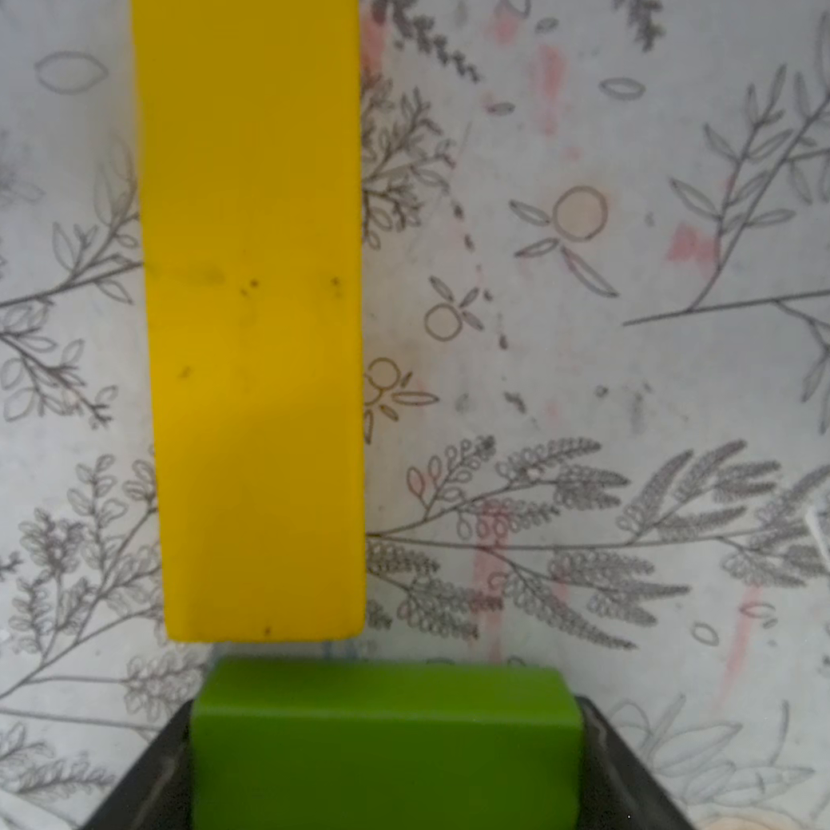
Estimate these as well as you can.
What would it take, sideways and vertically, for the arm to point at the yellow block seen at (240,13)? Reply in plain English.
=> You'd go 0.8 in left and 4.0 in up.
Along the direction of approach, how far does the yellow block seen at (240,13) lie ahead of the tips? Reply in plain English.
=> Roughly 0.8 in ahead of the tips.
